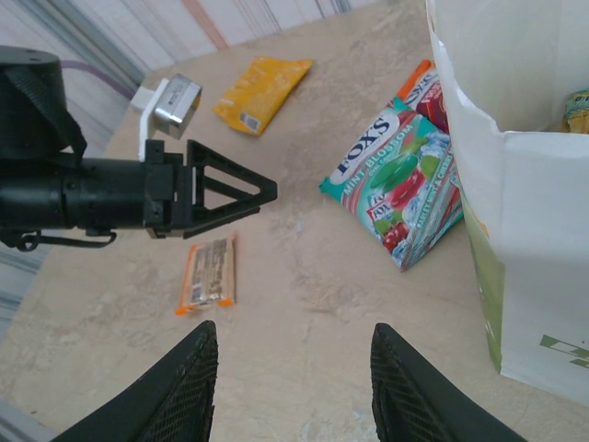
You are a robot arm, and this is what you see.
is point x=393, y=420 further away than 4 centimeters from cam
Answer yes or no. yes
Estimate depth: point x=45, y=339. 56.7 centimeters
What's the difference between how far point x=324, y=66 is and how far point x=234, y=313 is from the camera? 13.4 centimeters
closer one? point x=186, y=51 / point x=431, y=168 point x=431, y=168
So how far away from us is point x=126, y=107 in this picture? 88.8 centimeters
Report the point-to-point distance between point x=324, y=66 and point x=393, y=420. 54.7 centimeters
